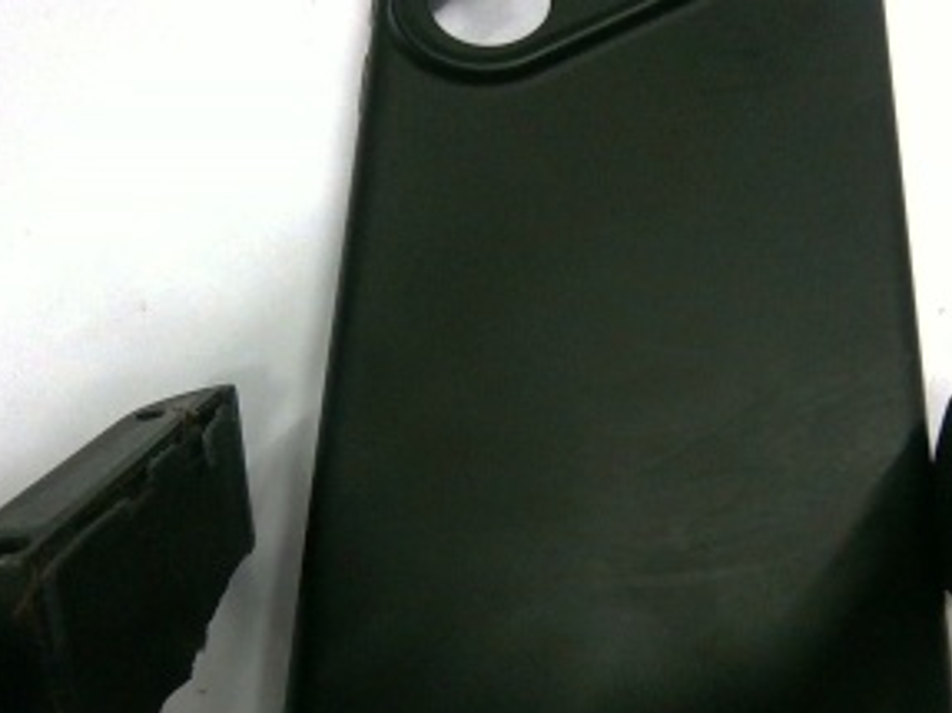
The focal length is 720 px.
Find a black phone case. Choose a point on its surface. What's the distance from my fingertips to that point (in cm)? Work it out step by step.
Where the fingertips would meet: at (578, 446), depth ≈ 11.4 cm
Black phone case: at (621, 598), depth ≈ 8.4 cm
Forward = object depth − fingertip depth = 8.4 − 11.4 = -3.0 cm
Right of the fingertips ≈ 0.3 cm
Down from the fingertips ≈ 1.6 cm
Straight-line distance = √(forward² + right² + down²) = √((-3.0)² + 0.3² + 1.6²) = 3.4 cm
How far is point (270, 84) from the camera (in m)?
0.113
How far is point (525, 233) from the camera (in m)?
0.098
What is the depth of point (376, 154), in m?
0.101
